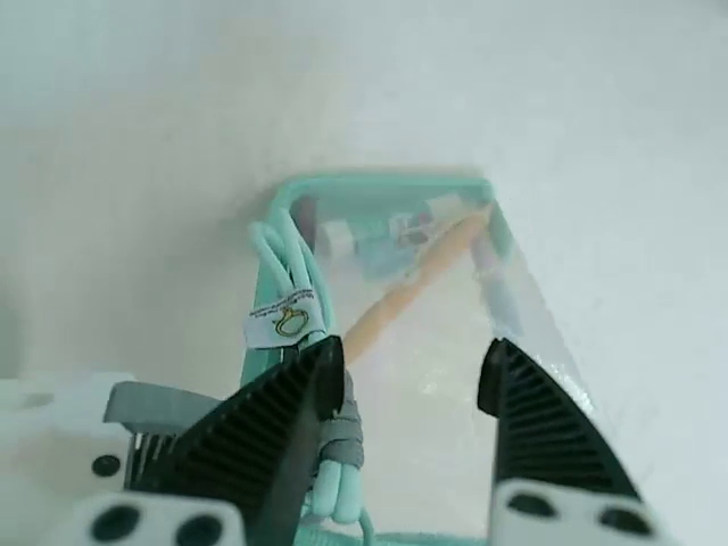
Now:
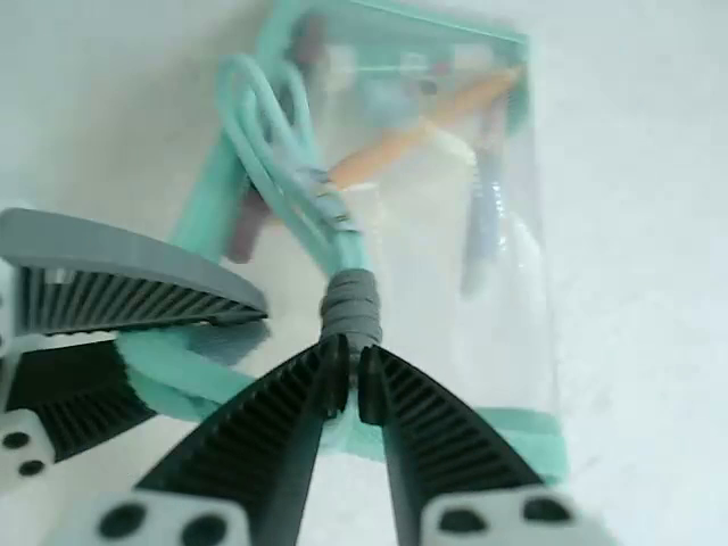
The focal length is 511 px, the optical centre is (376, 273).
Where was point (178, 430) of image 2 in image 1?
hidden
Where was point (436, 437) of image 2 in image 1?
on the gripper
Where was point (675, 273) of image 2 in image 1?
[710, 323]
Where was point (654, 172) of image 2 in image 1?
[678, 234]
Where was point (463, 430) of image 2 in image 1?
on the gripper
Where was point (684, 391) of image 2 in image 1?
out of view
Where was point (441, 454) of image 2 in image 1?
on the gripper
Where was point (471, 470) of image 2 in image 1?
on the gripper
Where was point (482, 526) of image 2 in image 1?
on the gripper
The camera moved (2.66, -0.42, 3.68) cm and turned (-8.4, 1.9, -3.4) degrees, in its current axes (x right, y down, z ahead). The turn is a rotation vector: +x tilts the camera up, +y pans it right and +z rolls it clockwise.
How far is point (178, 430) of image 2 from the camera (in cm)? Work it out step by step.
Same point in image 1: hidden, so can't triangulate
Depth ~ 26.4 cm
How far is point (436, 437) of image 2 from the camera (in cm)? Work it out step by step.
Same point in image 1: it moves with the camera, so can't triangulate
Depth ~ 9.5 cm
